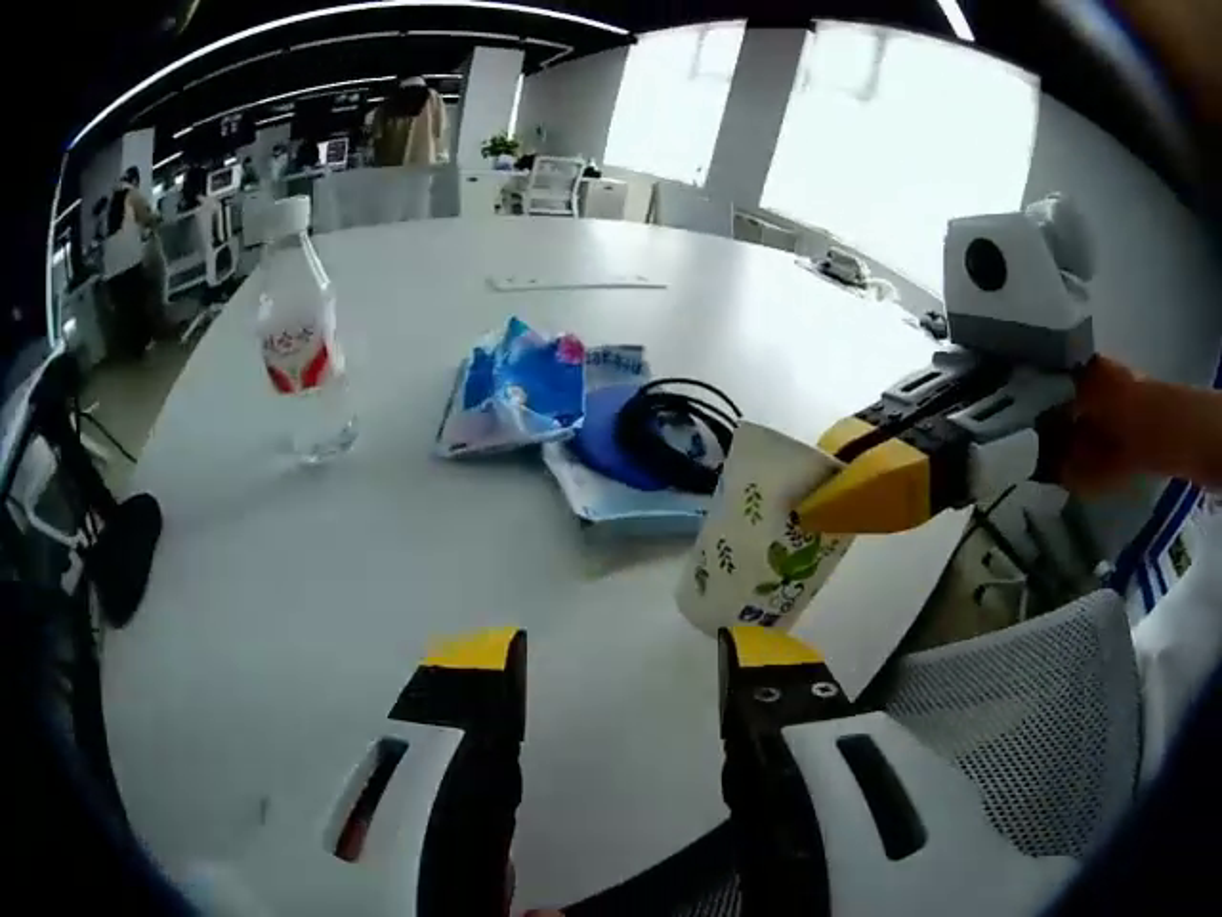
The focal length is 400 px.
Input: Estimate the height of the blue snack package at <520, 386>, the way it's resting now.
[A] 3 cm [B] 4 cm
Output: [B]
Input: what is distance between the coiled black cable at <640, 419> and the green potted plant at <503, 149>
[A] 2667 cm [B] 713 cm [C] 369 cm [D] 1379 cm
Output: [C]
